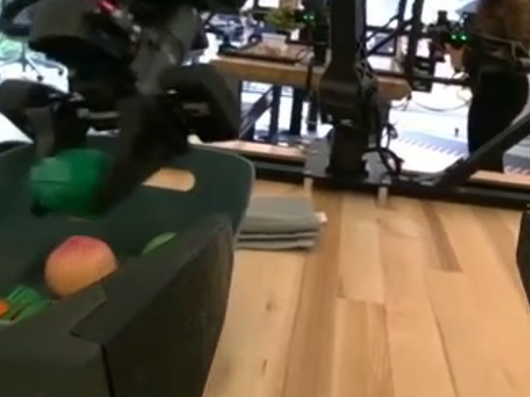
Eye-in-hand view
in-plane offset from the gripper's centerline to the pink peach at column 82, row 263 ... 196 mm left / 172 mm down
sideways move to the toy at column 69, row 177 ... 173 mm left
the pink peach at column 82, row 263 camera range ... 407 mm
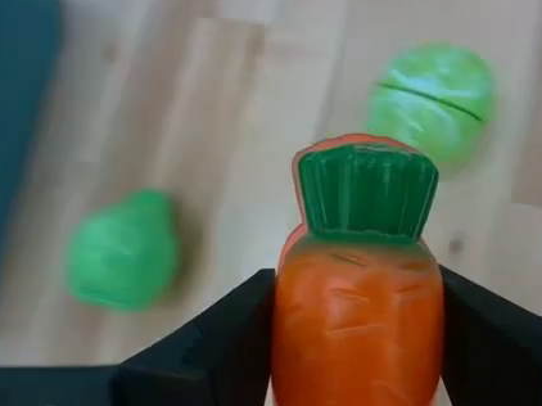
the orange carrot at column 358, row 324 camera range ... 79 mm
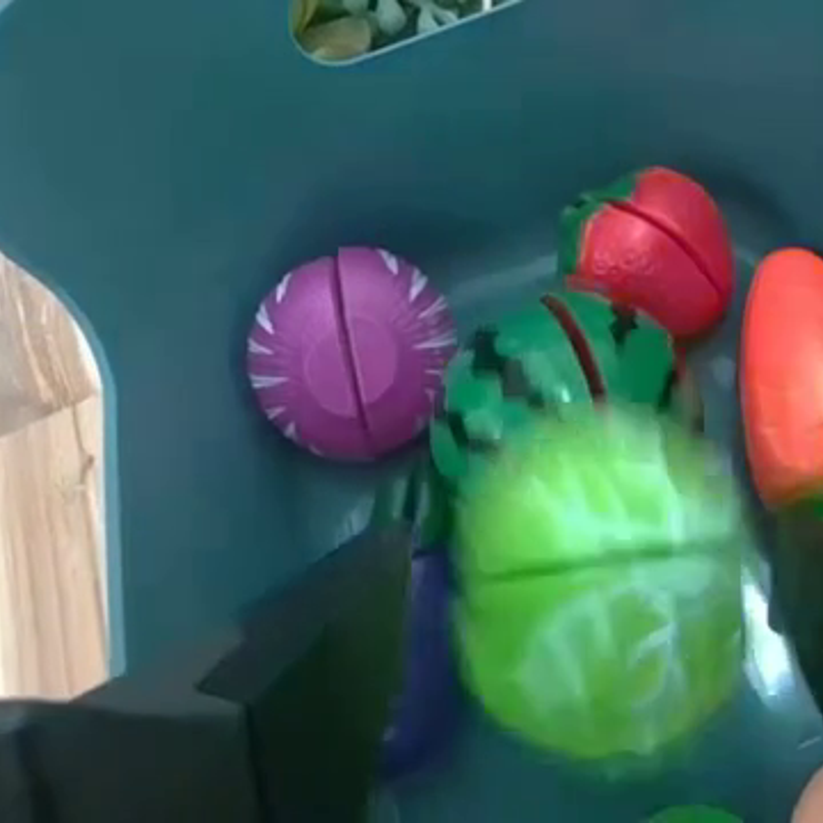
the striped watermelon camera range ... 150 mm
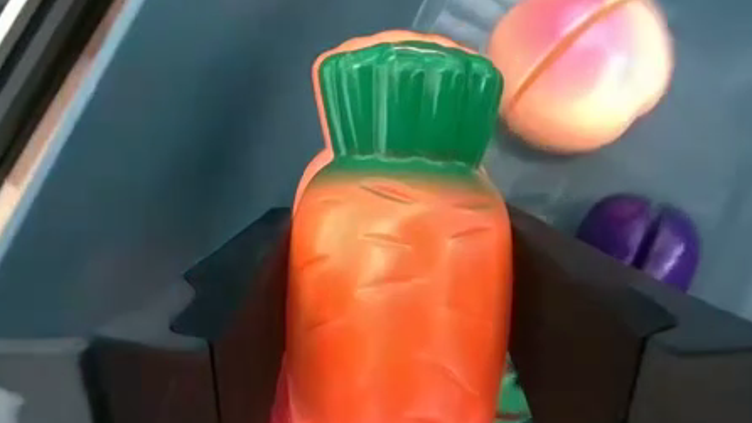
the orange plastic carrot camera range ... 81 mm
